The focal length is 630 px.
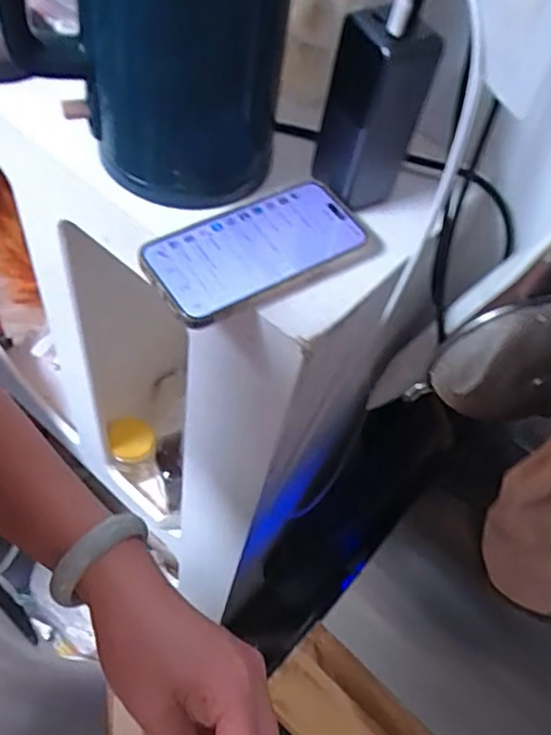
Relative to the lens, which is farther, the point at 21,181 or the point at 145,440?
the point at 145,440

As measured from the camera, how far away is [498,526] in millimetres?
613

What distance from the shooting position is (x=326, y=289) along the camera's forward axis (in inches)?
18.40

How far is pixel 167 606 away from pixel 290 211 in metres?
0.308

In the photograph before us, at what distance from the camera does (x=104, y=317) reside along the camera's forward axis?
1073 mm

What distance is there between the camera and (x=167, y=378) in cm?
106.1

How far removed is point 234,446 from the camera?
598 millimetres

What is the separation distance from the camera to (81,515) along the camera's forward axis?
0.343 metres

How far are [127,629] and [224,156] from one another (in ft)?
1.163

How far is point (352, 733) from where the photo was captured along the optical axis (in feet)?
1.581

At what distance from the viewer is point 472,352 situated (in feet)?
1.653

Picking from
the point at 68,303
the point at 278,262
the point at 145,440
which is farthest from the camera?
the point at 145,440

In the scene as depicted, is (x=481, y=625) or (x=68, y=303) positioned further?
(x=481, y=625)

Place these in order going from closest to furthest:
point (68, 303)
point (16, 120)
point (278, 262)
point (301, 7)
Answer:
1. point (278, 262)
2. point (16, 120)
3. point (301, 7)
4. point (68, 303)

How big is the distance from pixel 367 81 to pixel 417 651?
781 millimetres

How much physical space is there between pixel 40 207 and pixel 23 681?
41.5cm

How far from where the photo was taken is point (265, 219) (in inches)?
19.05

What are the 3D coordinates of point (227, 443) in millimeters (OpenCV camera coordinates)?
(-48, 75, 606)

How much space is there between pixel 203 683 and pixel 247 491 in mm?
345

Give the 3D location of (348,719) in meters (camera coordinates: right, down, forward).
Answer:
(0.058, 0.282, 0.488)

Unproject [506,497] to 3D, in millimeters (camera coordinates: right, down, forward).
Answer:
(221, 126, 607)

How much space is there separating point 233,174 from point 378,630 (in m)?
0.720
